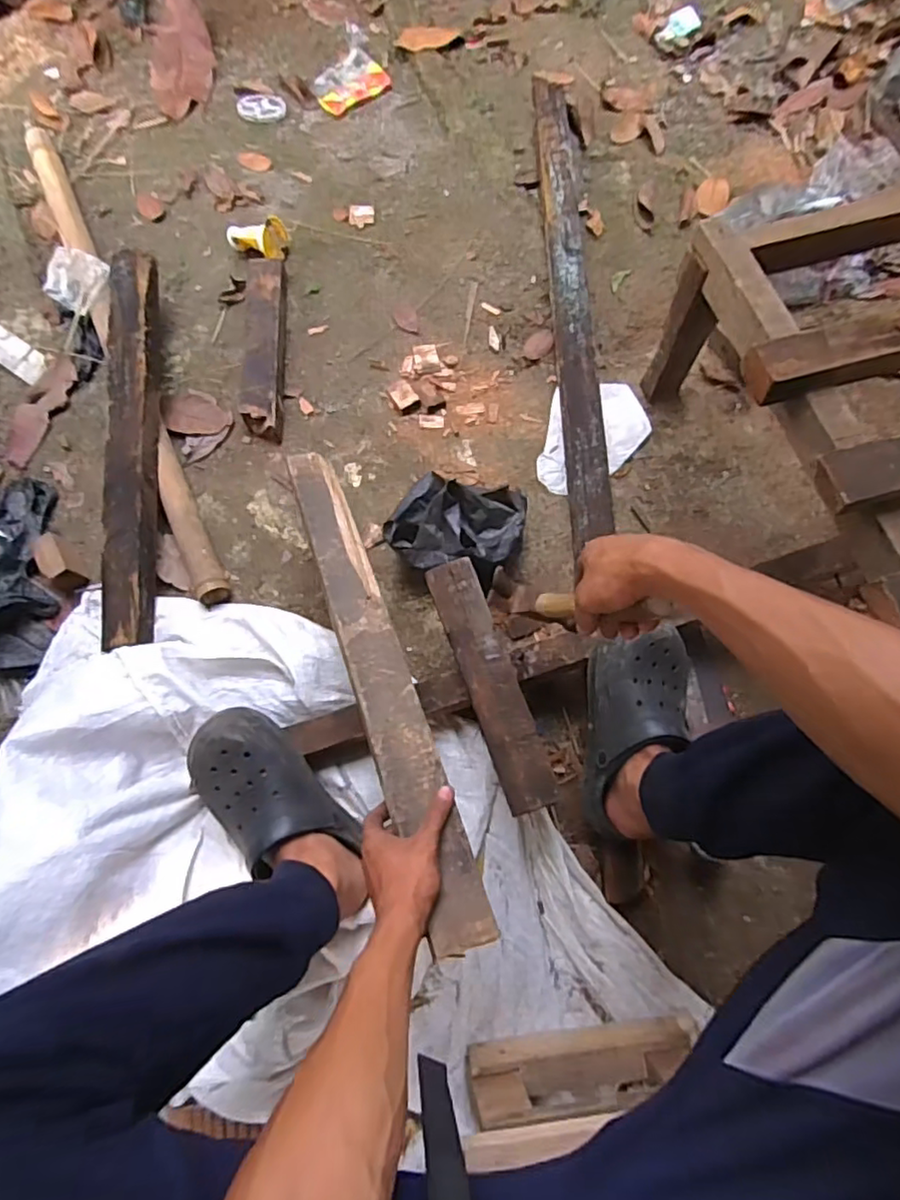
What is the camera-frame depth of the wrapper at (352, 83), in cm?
127.9
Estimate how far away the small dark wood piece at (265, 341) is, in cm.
104.0
